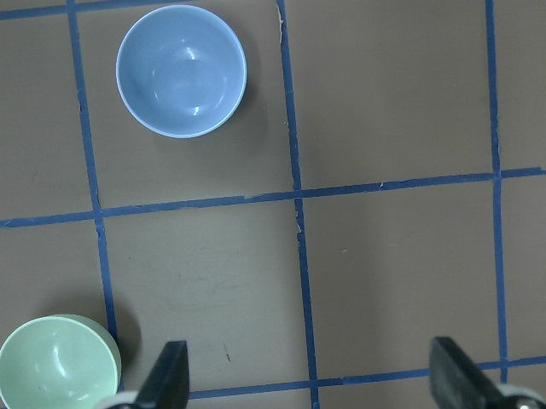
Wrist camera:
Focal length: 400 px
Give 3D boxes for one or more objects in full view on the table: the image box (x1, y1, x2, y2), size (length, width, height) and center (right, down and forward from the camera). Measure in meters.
- light blue bowl: [116, 5, 247, 138]; [0.134, 0.130, 0.051]; [-0.097, -0.143, 0.443] m

